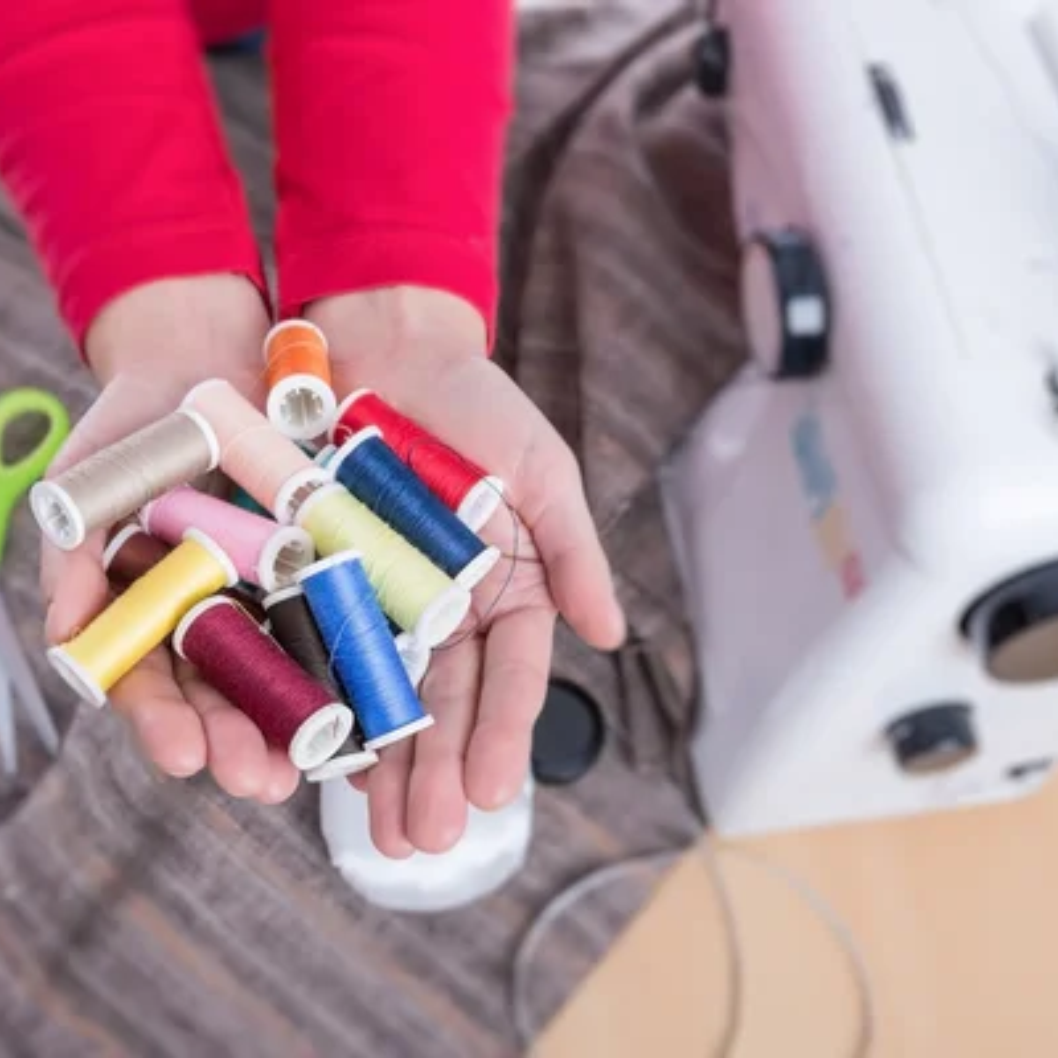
Q1. Confirm or deny: the blue thread spool near (x=363, y=649) is wider than 5 centimetres. (yes/no)
A1. No.

Q2. What's the range from the camera to the yellow thread spool near (x=141, y=617) in cm?
A2. 62.2 centimetres.

Q3. How long is the blue thread spool near (x=363, y=649) please in cm?
A3. 5.6 centimetres.

Q4. What does the tan thread spool near (x=122, y=477) measure across in cm?
A4. 2.0 centimetres.

